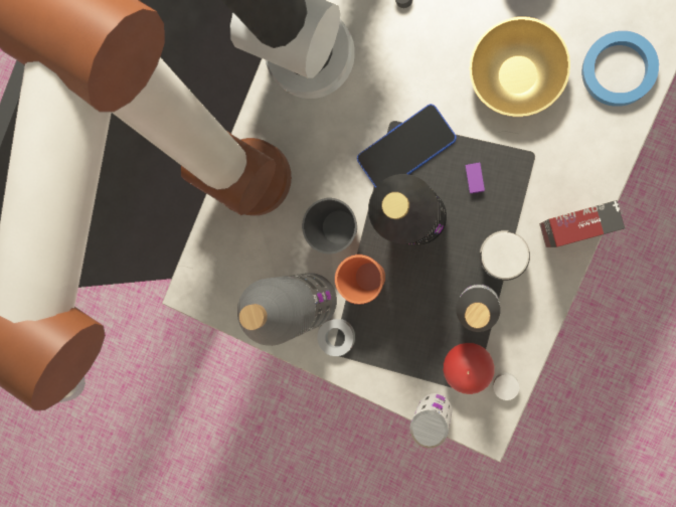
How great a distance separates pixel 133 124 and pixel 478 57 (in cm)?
57.8

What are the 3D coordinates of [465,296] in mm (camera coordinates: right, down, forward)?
(172, 58, 1027)

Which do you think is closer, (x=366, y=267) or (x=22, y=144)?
(x=22, y=144)

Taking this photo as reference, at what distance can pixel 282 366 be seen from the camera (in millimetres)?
2021

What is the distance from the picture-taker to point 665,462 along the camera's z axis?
1.84 meters

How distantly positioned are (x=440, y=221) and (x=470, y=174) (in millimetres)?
150

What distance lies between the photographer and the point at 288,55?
1030mm

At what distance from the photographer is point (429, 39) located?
1.19 meters

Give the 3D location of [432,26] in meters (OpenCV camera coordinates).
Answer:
(0.147, -0.353, 1.185)

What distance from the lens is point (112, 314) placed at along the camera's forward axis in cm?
211.2

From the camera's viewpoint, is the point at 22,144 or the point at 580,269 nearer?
the point at 22,144

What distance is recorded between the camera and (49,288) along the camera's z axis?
0.66 metres

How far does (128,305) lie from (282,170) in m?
1.06

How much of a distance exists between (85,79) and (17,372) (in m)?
0.26

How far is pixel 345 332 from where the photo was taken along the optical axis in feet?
3.91

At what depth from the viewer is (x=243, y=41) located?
1049 millimetres

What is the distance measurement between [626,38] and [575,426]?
1.08 meters

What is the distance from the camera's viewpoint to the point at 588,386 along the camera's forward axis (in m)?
1.87

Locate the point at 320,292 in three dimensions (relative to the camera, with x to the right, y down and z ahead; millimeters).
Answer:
(-26, 56, 1114)

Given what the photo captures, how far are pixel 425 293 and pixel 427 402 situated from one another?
0.567 ft
